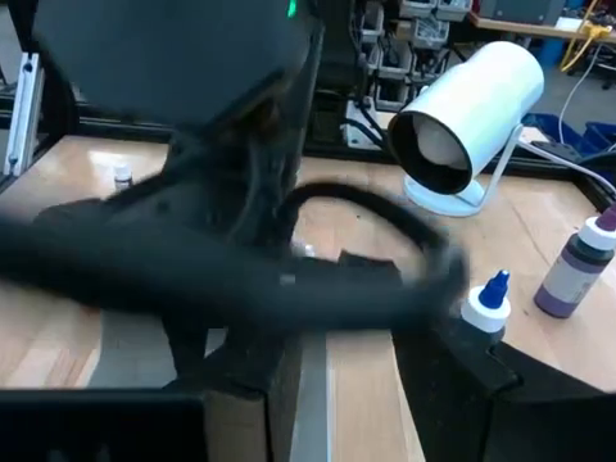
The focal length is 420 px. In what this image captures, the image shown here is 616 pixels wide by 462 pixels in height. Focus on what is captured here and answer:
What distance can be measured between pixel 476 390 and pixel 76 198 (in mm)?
487

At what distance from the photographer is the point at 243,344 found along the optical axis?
0.241ft

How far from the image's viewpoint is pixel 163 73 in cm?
10.2

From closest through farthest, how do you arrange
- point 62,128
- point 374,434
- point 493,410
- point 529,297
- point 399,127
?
point 493,410, point 374,434, point 529,297, point 399,127, point 62,128

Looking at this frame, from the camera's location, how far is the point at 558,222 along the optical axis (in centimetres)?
49.6

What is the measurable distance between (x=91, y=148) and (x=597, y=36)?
2053 mm

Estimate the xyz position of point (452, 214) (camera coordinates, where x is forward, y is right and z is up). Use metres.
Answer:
(0.486, 0.169, 0.019)

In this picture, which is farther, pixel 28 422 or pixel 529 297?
pixel 529 297

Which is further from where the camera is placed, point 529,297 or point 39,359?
point 529,297

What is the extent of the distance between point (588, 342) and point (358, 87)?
1.231 feet

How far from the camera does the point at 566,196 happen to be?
54.5cm

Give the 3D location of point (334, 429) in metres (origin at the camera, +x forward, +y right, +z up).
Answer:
(0.279, 0.018, -0.134)

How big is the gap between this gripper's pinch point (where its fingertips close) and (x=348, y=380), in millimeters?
222

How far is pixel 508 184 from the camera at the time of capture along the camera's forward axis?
0.56 metres

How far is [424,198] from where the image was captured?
1.619 ft

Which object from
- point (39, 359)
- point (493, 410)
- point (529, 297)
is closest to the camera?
point (493, 410)

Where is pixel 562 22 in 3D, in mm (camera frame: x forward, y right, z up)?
(1765, 1087, 890)

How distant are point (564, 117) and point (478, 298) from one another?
2.86m

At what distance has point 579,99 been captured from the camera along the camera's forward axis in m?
2.86

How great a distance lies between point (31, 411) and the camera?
3.5 centimetres

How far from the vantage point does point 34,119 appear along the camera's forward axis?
50.5cm

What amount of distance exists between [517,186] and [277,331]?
56.2cm

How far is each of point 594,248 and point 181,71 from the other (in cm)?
35.2

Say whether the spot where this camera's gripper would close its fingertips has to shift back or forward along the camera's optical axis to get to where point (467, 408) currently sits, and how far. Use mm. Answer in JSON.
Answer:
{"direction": "back", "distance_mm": 42}

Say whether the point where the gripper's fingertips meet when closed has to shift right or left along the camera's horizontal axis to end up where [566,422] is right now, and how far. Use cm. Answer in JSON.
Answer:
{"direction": "right", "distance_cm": 1.8}

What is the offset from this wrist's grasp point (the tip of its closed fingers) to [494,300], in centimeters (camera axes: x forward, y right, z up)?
(14.1, 10.2, -2.3)

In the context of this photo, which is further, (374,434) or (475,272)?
(475,272)
